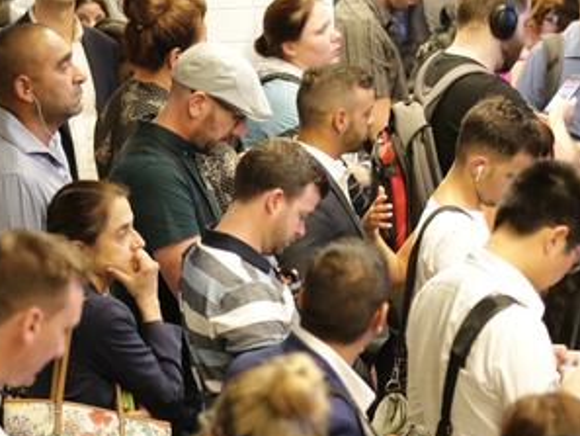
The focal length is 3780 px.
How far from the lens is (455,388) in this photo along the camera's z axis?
9.00 metres

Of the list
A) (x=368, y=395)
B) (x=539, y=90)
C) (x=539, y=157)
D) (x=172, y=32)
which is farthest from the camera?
(x=539, y=90)

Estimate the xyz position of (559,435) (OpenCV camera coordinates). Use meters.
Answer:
(0.50, 0.41, 7.07)

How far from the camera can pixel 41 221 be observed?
10.8m

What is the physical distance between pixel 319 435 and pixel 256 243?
2.90m

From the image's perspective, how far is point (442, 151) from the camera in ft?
43.2

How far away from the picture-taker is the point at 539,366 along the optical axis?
347 inches

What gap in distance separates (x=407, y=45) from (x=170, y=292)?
7.30 meters

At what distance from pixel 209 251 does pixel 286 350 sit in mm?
1052

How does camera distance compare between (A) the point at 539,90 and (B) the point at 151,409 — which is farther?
(A) the point at 539,90

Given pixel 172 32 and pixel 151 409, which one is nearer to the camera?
pixel 151 409

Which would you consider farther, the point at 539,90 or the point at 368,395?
the point at 539,90

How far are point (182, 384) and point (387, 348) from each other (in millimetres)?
2288

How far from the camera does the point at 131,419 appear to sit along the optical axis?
9242mm

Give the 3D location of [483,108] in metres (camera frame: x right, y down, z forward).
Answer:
(0.53, -0.30, 10.38)

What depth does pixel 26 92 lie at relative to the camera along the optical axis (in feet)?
35.8

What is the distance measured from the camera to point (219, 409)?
7.00m

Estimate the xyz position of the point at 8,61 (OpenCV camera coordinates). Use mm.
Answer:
(-811, -450, 10904)

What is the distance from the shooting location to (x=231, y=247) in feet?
32.4

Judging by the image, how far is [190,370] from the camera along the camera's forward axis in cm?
1033

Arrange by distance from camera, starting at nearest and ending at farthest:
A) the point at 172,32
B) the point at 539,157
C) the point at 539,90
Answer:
the point at 539,157
the point at 172,32
the point at 539,90

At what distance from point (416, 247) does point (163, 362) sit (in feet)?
3.27

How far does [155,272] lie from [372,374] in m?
2.00
